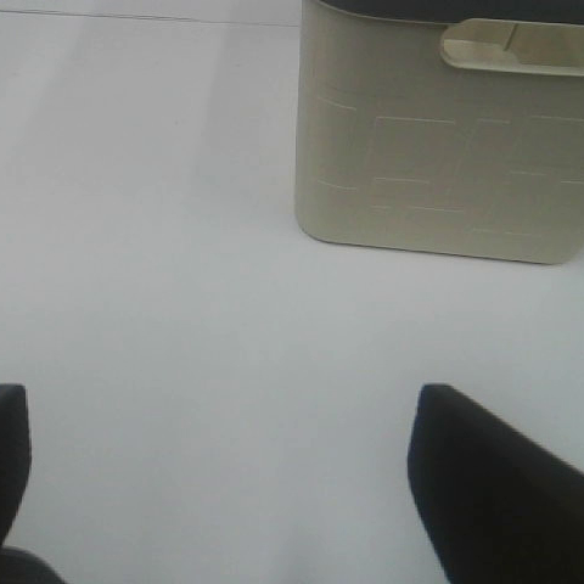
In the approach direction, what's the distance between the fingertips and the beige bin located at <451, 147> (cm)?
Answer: 26.6 centimeters
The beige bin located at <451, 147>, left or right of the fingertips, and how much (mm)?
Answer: 145 millimeters right
